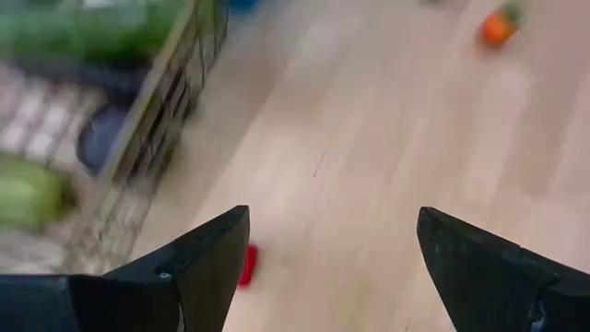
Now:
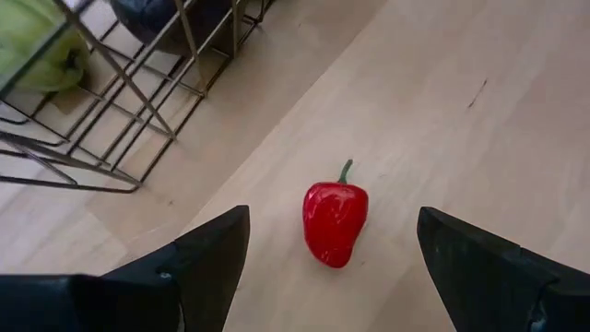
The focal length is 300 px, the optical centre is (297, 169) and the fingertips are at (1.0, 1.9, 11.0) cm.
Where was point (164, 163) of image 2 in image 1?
[136, 249]
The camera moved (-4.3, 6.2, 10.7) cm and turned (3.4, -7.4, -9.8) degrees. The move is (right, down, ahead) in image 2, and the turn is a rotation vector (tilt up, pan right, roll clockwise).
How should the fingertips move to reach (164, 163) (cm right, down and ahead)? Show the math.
Match in image 1: (136, 249)
Lens distortion: small
Corrected for the turn = (136, 249) rotated by (-3.4, 7.4, 9.8) degrees = (169, 239)
Parallax in y = 239 - 163 = 76 px
Pixels from centre = 239 - 169 = 70 px
Depth = (focal length * move down - pixels from centre * move ahead) / parallax = (300 * 6.2 - 70 * 10.7) / 76 = (1860 - 749) / 76 = 1111 / 76 = 14.6 cm
Right of the camera = (x - centre x) * depth / focal length = (164 - 297) * 14.6 / 300 = -6.5 cm
Down from the camera = (y - centre y) * depth / focal length = (163 - 169) * 14.6 / 300 = -0.3 cm
Offset = (right, down, depth) - fingertips = (-6.5, -0.3, 14.6) - (1.0, 1.9, 11.0) = (-7.5, -2.2, 3.6) cm
If I closed now, would that point be between the fingertips? no
